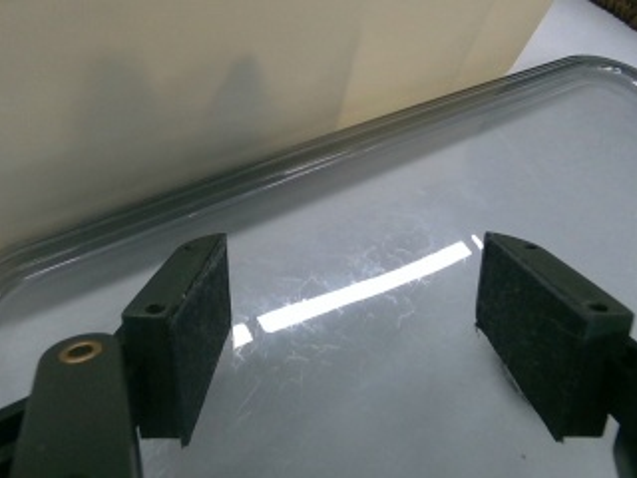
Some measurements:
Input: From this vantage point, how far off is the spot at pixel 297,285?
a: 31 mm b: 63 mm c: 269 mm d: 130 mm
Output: d
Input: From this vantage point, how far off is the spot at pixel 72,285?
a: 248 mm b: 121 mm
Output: b
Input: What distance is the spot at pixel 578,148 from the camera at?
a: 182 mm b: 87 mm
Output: a
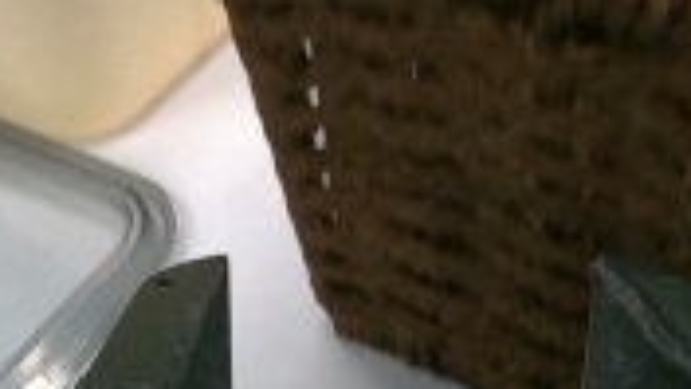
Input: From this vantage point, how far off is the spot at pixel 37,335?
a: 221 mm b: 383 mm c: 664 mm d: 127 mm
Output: a
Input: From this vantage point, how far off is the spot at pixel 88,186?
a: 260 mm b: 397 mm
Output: a
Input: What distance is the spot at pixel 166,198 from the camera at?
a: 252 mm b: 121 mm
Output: a
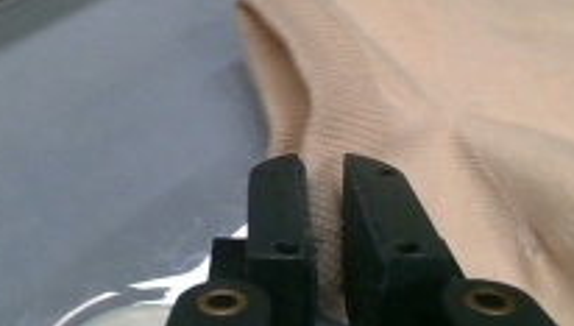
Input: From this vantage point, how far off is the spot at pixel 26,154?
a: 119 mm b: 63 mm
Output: a
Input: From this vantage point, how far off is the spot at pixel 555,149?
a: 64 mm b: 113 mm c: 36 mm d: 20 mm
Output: b
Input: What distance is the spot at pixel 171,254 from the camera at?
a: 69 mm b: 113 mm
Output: b
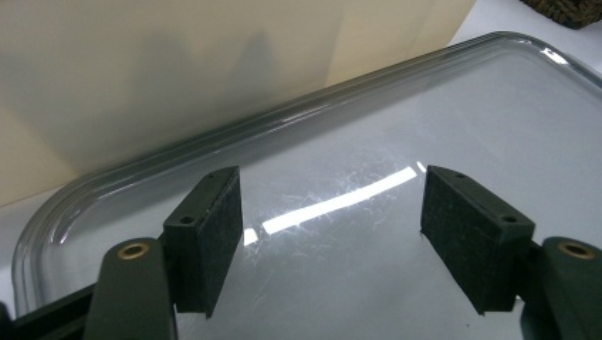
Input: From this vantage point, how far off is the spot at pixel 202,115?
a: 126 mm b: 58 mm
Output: a
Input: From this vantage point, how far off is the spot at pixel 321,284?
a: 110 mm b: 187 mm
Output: a
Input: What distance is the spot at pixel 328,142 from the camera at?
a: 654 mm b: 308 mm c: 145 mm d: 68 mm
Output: c
